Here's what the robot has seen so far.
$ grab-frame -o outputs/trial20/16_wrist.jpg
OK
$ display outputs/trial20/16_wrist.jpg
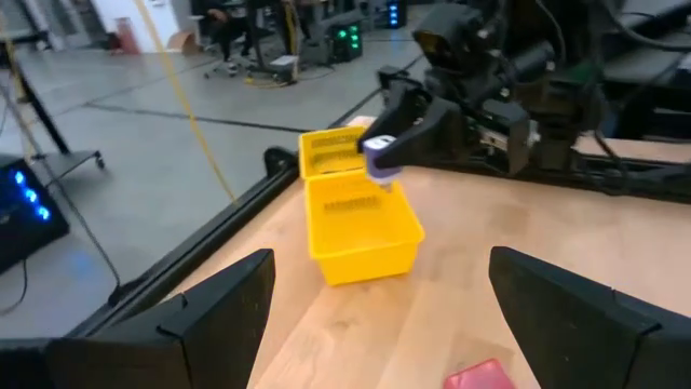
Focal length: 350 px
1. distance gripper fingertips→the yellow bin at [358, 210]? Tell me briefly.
Roughly 0.369 metres.
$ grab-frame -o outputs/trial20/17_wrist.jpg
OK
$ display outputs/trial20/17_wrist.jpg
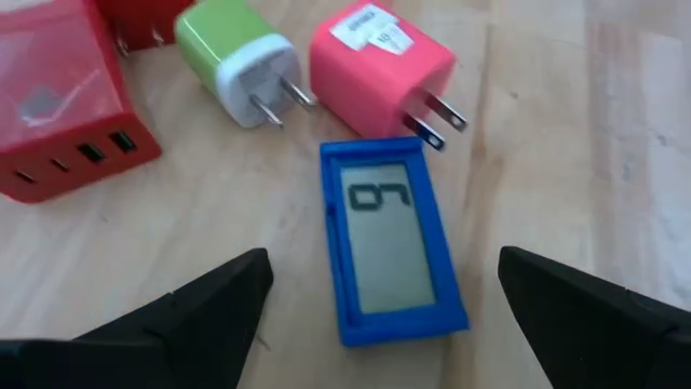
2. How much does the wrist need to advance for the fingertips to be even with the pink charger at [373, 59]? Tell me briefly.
About 0.012 metres.
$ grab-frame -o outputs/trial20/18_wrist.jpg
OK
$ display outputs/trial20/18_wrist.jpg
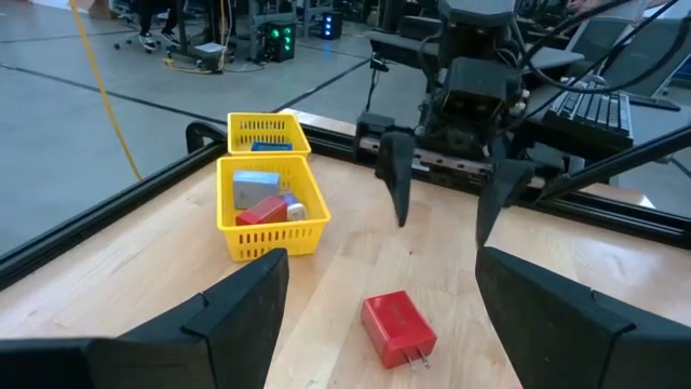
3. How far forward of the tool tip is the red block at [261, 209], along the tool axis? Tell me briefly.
0.261 metres ahead.
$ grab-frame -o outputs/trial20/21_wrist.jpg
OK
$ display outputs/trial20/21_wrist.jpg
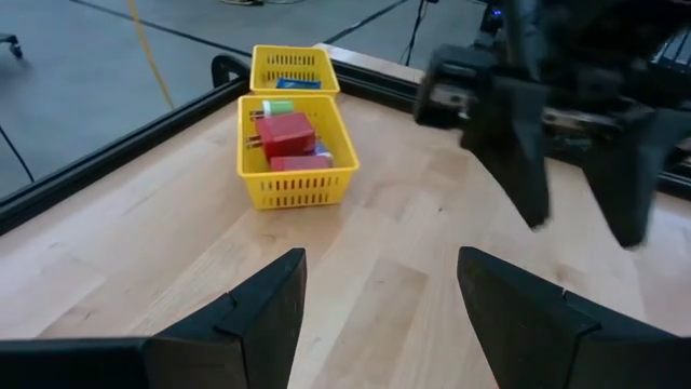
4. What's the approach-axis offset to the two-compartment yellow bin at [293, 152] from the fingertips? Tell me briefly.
Close to 0.267 metres.
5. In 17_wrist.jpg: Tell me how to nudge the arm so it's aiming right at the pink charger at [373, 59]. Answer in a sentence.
You'd go 0.003 metres to the left and 0.058 metres up.
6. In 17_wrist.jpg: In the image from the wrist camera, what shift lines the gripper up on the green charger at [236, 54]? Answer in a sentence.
Shift it 0.044 metres to the left and 0.060 metres up.
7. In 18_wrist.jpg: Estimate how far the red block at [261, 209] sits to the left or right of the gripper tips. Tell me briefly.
Just about 0.106 metres to the left.
